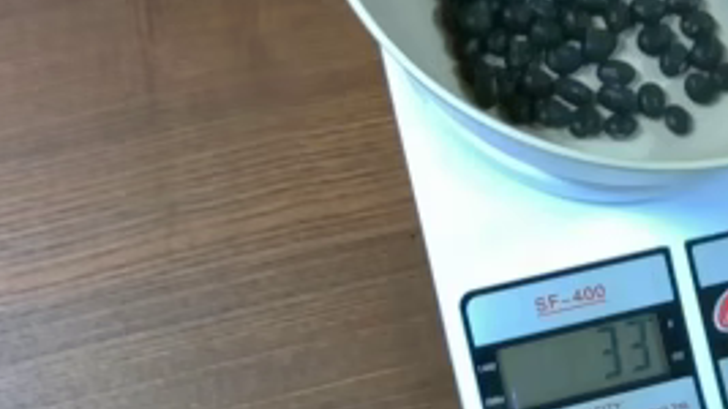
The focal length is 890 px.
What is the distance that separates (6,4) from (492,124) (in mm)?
212

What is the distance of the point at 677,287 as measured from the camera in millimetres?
263

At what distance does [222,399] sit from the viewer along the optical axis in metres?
0.296

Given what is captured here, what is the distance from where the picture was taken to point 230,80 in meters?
0.325

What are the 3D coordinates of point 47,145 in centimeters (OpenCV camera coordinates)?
(-10.2, -1.8, 32.8)

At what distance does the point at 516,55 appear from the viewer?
26.7 cm

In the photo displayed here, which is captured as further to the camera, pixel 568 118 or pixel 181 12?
pixel 181 12

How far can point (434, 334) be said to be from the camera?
29.2 cm

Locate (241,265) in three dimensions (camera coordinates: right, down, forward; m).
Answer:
(-0.039, 0.021, 0.307)

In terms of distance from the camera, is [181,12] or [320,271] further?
[181,12]

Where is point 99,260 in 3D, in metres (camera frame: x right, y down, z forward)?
(-0.084, 0.019, 0.314)

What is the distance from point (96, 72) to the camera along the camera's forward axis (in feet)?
1.091

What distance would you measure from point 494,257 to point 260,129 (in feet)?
0.315

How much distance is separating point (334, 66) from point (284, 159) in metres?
0.037

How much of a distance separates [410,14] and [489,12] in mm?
25

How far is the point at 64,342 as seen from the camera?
0.309m

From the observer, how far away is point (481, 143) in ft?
0.909

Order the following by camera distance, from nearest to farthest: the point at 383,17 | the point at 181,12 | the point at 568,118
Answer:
the point at 383,17 → the point at 568,118 → the point at 181,12

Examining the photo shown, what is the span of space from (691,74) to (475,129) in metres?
0.088

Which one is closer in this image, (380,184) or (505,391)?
(505,391)

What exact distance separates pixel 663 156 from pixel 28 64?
21.7cm

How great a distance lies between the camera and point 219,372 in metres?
0.299

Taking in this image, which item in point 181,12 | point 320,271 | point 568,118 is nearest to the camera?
point 568,118
